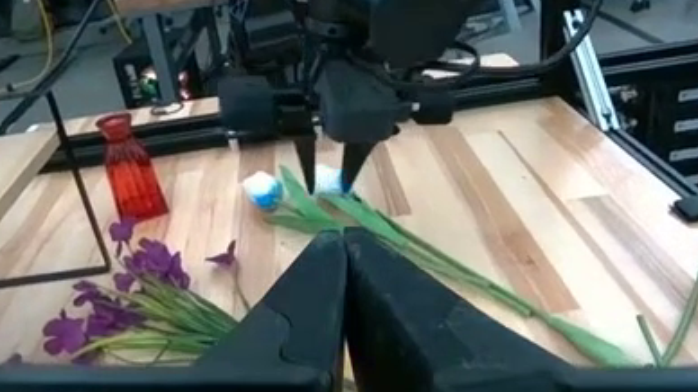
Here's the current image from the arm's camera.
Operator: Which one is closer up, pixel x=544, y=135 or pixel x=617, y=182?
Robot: Pixel x=617, y=182.
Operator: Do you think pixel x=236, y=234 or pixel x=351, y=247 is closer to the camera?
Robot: Pixel x=351, y=247.
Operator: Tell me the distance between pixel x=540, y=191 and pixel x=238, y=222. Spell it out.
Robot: Thirty centimetres.
